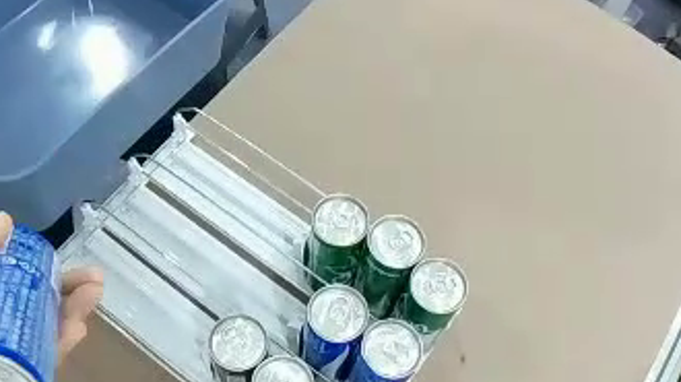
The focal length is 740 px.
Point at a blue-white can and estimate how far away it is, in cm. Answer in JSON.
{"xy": [388, 356], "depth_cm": 59.4}
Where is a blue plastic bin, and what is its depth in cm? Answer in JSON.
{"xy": [44, 56], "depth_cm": 67.4}
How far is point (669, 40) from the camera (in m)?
2.040
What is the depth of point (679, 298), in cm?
75.8
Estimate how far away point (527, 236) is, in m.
0.796
